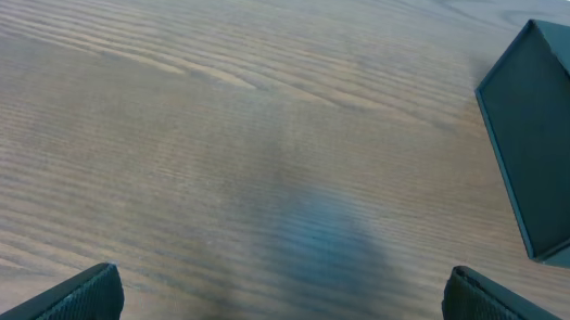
<question>For my depth test, please say which of pixel x=394, y=16 and pixel x=490, y=161 is the farther object.</question>
<answer>pixel x=394, y=16</answer>
<question>What's the camera depth reading for pixel x=119, y=270? [mm] Roughly is fine.</question>
<answer>199 mm</answer>
<question>Seen from the camera, which is farther off, pixel x=190, y=67 or pixel x=115, y=141?</question>
<answer>pixel x=190, y=67</answer>
<question>What depth does the camera see pixel x=57, y=78 at? [mm] Roughly is fine.</question>
<answer>277 mm</answer>
<question>From the viewpoint of this shot, is pixel x=118, y=104 under 450 mm away? Reply YES or NO.</question>
<answer>YES</answer>
